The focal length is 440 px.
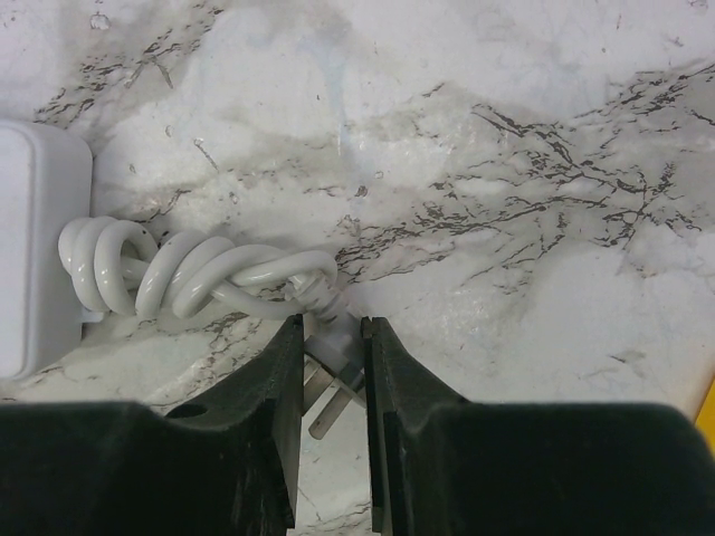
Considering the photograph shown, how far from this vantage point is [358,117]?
0.15m

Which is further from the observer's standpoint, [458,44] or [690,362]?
[690,362]

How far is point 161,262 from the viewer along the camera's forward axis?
0.442ft

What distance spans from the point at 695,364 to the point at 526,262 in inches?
3.37

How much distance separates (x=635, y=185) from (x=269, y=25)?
14.3 cm

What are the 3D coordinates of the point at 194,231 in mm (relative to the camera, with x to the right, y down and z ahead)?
(-56, -13, 146)

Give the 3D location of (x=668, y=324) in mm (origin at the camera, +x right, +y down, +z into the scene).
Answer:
(123, 21, 173)

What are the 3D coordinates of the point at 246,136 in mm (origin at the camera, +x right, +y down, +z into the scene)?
(-40, -47, 152)

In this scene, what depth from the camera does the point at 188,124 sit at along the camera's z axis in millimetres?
150

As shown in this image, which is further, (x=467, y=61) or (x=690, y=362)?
(x=690, y=362)

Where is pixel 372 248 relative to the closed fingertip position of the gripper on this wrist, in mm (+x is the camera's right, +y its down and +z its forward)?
(10, -28, 12)

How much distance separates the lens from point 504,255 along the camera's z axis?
164mm

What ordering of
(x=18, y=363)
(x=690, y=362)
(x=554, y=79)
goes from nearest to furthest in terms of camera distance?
(x=18, y=363) < (x=554, y=79) < (x=690, y=362)

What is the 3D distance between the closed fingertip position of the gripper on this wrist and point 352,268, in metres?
0.03

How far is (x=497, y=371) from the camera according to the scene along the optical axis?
17.3 centimetres

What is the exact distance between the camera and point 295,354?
0.11m

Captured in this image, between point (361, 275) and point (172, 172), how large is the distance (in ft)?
0.25

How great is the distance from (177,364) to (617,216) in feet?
0.58

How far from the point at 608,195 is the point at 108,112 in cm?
18.1

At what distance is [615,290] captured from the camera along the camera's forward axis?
0.17 metres

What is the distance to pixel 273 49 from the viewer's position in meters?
0.15

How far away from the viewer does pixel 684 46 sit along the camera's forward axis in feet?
0.50

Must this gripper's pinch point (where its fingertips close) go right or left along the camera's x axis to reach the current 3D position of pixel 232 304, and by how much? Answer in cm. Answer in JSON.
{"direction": "left", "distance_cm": 3.6}

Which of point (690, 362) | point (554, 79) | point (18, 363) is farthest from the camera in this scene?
point (690, 362)

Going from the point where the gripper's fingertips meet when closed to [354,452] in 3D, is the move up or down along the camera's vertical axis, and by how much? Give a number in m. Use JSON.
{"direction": "down", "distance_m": 0.054}

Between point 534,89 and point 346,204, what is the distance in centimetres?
7.8
